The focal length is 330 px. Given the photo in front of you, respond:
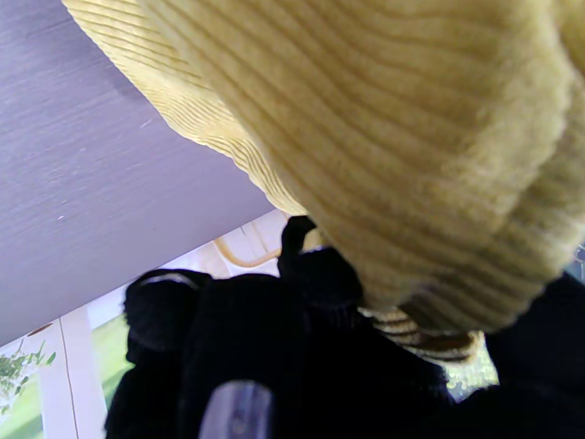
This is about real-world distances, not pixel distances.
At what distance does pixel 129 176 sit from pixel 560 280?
29.2cm

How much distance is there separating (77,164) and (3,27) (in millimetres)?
108

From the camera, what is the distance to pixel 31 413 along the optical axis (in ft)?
1.338

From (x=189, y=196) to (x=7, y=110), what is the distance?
7.52 inches

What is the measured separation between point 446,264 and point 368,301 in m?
0.018

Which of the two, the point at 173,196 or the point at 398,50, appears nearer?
the point at 398,50

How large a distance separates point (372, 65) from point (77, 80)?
18.6cm

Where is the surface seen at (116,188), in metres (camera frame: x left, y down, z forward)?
(0.153, -0.027, 0.287)

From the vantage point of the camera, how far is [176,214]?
38.3cm

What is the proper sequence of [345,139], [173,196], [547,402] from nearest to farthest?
[547,402] < [345,139] < [173,196]

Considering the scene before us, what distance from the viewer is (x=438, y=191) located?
6.1 centimetres

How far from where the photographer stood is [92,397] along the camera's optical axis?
0.414m

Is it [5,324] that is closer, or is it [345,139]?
[345,139]

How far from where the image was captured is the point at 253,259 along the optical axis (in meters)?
0.480

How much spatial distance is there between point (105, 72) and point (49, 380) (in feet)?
1.413

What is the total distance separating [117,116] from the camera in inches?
8.63

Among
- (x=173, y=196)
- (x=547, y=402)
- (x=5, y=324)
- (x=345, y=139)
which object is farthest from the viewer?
(x=5, y=324)

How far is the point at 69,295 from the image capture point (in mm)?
429

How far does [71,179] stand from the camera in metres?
0.249

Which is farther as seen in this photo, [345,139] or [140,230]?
[140,230]

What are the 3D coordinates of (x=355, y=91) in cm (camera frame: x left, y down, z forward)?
(-1.3, -2.6, 6.7)

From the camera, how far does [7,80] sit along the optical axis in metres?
0.165

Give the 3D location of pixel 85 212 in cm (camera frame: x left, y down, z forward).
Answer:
(18.5, -0.6, 29.5)
